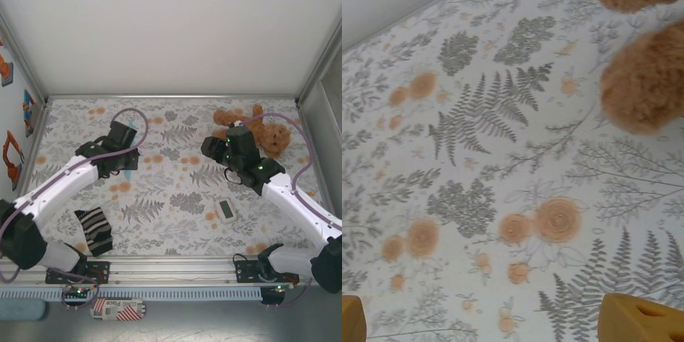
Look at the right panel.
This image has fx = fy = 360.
[request] How far forward must the end effector still travel before its fingertips draw level with the teddy at (672, 63)? (Unit: meters) Number only.
[reply] 0.174
[request] how do i move the hand so it points straight at the teddy at (672, 63), left/right and up/down
(Unit: meters)
[reply] 0.124 right, 0.038 up
